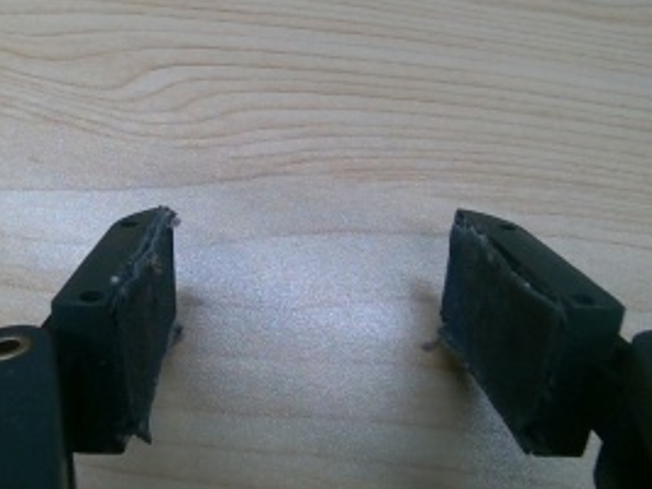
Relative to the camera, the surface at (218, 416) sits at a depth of 10cm.
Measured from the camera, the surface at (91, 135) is 12cm away.
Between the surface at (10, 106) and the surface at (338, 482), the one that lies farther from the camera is the surface at (10, 106).
